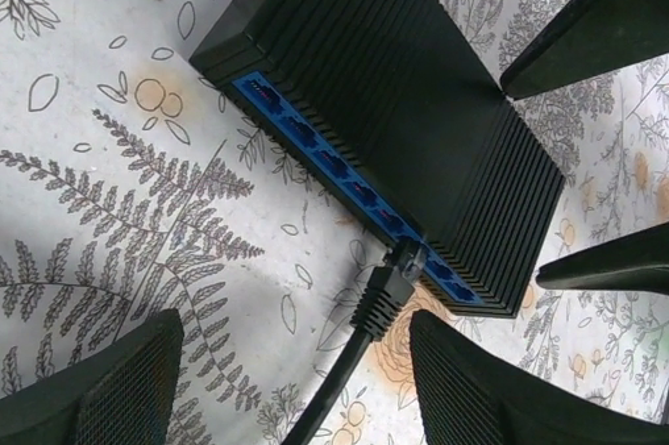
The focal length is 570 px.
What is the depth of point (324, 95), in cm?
15.2
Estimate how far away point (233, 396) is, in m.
0.17
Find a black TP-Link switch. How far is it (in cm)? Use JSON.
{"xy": [336, 53], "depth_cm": 15.5}
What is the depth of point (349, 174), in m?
0.17
